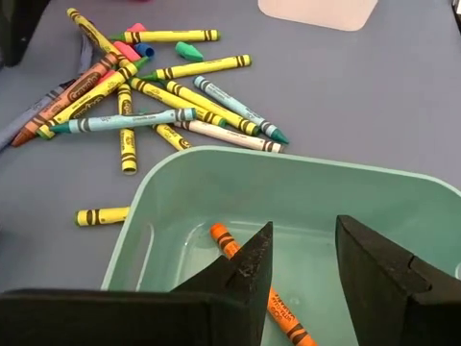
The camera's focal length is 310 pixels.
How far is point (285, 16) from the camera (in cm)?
31.1
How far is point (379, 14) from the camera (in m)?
0.341
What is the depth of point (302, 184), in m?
0.157
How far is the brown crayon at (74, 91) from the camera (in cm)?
20.7
